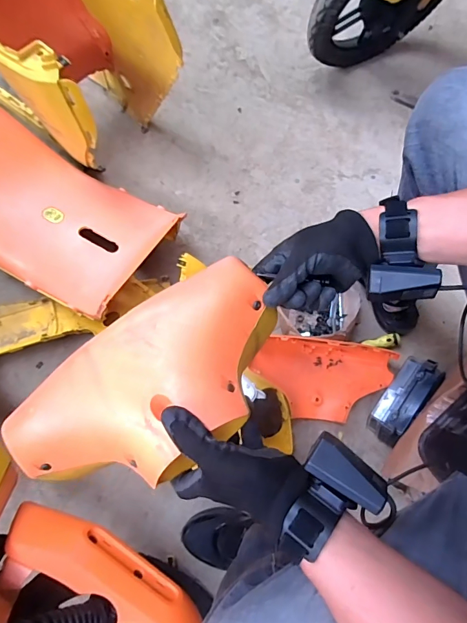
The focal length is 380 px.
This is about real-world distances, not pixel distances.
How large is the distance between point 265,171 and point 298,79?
0.346 metres

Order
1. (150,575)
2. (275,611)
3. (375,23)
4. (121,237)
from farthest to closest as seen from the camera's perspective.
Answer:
(375,23) → (121,237) → (150,575) → (275,611)

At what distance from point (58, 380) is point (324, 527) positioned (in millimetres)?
273

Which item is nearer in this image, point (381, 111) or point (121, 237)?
point (121, 237)

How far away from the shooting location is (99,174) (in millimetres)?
1107

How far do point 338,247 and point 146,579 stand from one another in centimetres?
51.0

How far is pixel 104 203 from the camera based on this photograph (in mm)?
923

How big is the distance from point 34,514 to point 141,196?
78.7cm

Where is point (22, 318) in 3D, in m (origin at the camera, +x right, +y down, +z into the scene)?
(-0.480, 0.021, 0.949)

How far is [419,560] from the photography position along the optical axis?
30.0cm

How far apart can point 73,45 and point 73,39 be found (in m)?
0.012

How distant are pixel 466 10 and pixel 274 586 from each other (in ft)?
5.038

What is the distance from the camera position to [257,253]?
0.961m

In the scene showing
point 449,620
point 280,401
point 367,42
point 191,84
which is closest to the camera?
point 449,620

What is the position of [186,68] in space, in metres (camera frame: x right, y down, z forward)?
(-0.129, -0.728, 1.200)

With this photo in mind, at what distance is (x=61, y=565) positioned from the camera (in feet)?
1.659

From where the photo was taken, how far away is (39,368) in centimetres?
95.0

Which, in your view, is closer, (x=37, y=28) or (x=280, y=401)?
(x=280, y=401)

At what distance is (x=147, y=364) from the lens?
363mm

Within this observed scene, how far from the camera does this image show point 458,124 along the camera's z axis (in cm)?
38.8

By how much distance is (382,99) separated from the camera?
1044 millimetres

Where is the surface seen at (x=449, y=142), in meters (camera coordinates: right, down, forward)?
(0.240, -0.186, 0.400)

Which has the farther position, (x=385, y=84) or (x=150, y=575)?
(x=385, y=84)
